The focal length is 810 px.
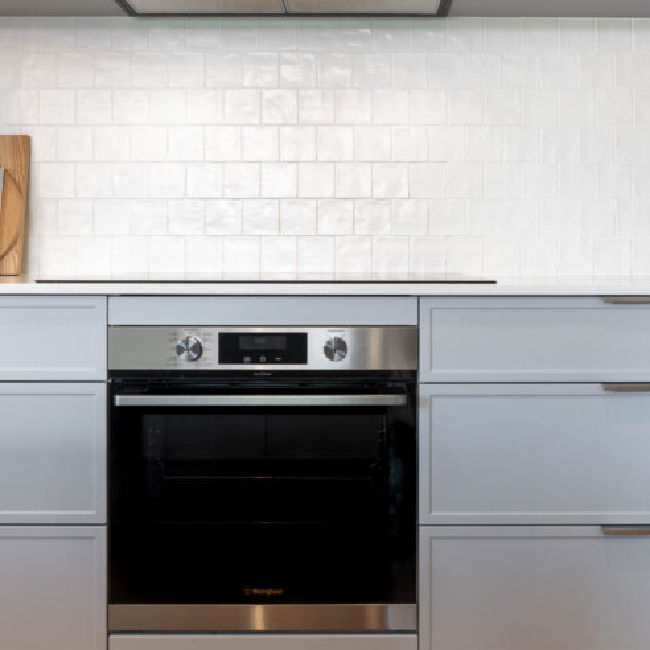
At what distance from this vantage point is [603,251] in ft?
7.84

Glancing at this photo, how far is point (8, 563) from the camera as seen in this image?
74.9 inches

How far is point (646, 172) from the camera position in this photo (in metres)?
2.37

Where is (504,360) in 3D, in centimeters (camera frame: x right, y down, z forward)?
(41, 8, 184)

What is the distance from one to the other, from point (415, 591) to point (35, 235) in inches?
59.2

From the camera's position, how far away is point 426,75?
7.78 feet

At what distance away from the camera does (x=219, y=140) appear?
7.90 feet

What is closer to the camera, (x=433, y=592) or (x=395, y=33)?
(x=433, y=592)

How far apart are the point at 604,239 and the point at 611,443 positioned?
2.55ft

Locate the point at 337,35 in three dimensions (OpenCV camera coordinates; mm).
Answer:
(37, -867, 2373)

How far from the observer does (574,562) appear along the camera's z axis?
1.86 meters

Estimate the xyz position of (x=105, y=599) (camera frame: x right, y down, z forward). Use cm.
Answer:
(-49, 61, 190)

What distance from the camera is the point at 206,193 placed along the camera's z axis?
7.95ft

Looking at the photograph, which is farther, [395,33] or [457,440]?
[395,33]

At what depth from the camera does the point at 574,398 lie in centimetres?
184

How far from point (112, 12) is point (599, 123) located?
1.48 m

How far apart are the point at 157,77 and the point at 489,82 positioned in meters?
0.99

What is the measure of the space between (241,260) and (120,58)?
0.70 metres

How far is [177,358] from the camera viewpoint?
185 centimetres

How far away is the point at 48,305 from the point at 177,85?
34.7 inches
